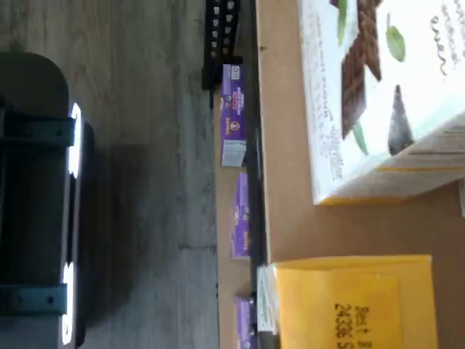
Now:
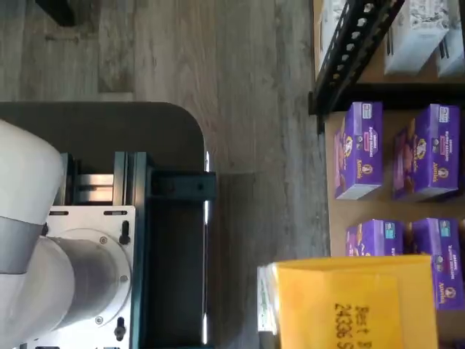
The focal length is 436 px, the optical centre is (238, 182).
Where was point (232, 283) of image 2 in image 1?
[122, 251]
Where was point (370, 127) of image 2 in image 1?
[238, 87]
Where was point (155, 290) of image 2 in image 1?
[11, 236]
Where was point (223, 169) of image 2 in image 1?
[115, 139]
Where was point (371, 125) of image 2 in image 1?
[239, 85]
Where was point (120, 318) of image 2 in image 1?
out of view
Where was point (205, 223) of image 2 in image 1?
[70, 173]
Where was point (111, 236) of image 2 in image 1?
out of view
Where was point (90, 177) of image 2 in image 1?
out of view
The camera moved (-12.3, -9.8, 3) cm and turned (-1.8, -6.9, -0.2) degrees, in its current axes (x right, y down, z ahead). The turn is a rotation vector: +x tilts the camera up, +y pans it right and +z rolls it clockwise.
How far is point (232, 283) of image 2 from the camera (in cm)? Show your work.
Match in image 1: (122, 251)
Lens distortion: small
Corrected for the turn = (122, 251) rotated by (1.8, 6.9, 0.2) degrees = (177, 235)
Parallax in x = 177 - 232 = -55 px
Pixels from centre = 177 - 238 = -61 px
Depth = (focal length * move right - pixels from centre * move ahead) / parallax = (436 * (-12.3) - (-61) * 3) / (-55) = (-5362.8 - (-183)) / (-55) = -5179.8 / (-55) = 94.2 cm
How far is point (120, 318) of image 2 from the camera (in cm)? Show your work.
Match in image 1: out of view, so can't triangulate
Depth: about 54.8 cm
